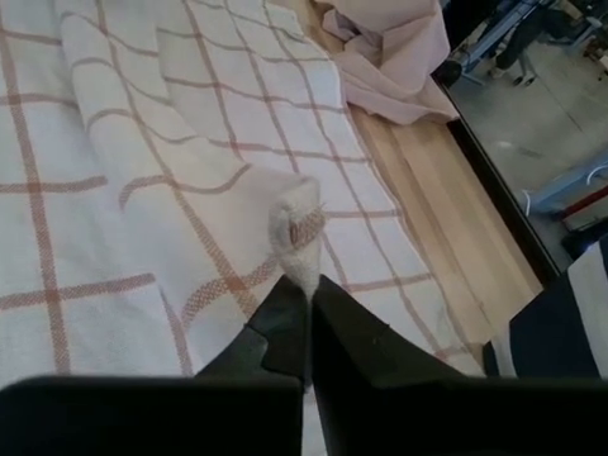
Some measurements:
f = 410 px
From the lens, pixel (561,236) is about 2767 mm away.
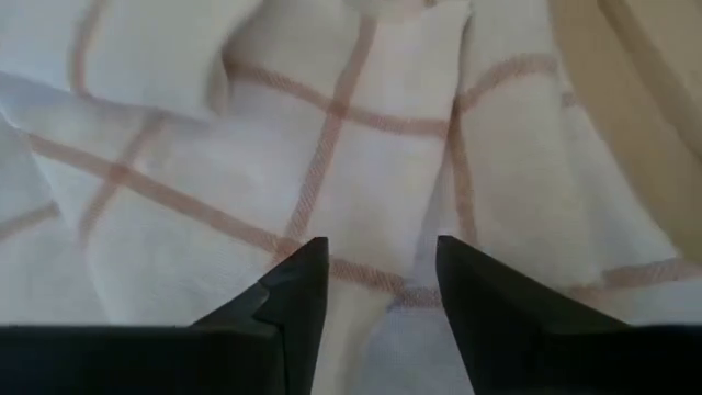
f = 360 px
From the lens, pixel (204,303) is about 117 mm away.
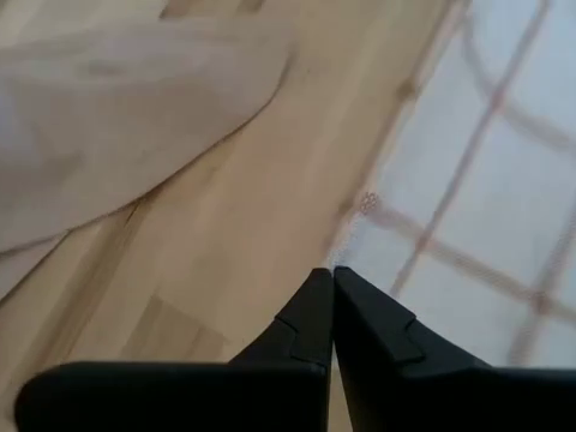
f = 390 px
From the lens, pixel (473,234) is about 168 mm away.
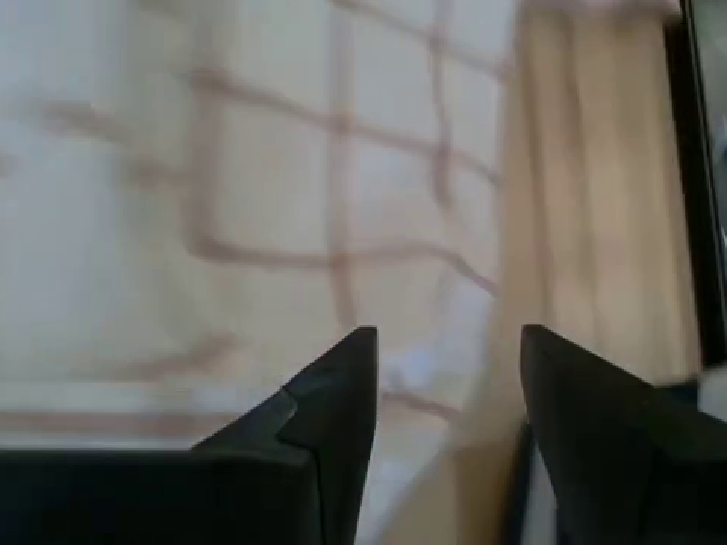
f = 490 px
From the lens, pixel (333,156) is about 217 mm away.
